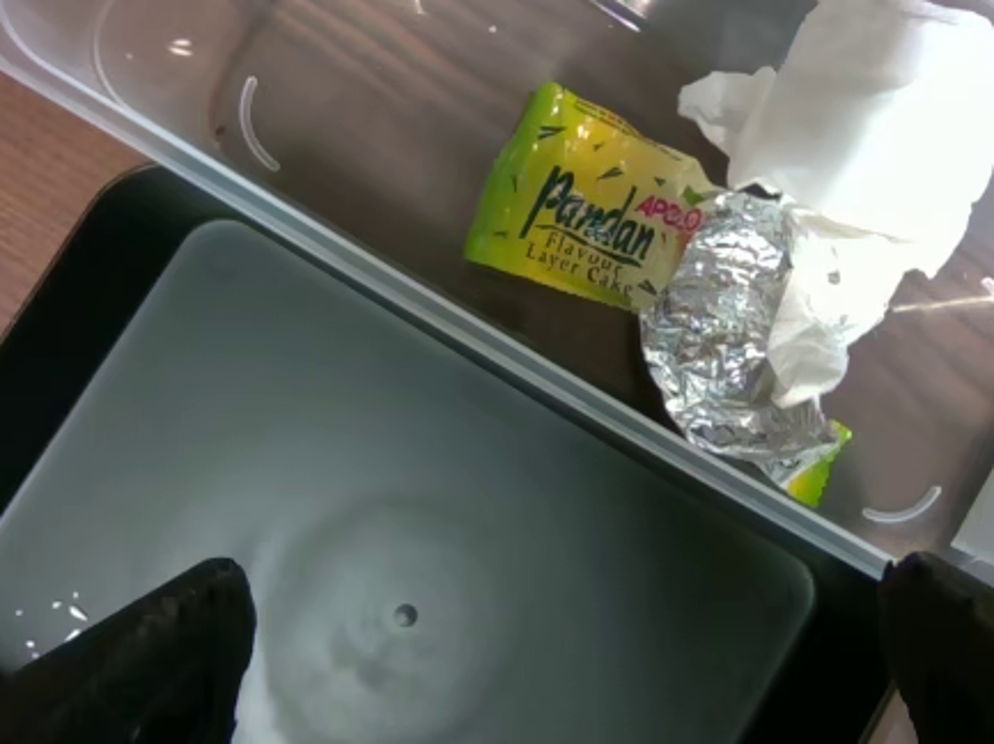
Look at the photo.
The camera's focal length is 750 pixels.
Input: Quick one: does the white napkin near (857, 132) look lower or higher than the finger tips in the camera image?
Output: In the camera image, the white napkin near (857, 132) appears higher than the finger tips.
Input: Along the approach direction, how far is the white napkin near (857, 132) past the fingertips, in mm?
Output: Something like 133 millimeters.
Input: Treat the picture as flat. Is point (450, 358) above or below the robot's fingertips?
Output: In the picture, point (450, 358) is above the robot's fingertips.
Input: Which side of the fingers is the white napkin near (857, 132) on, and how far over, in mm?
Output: Looks like 78 millimeters right.
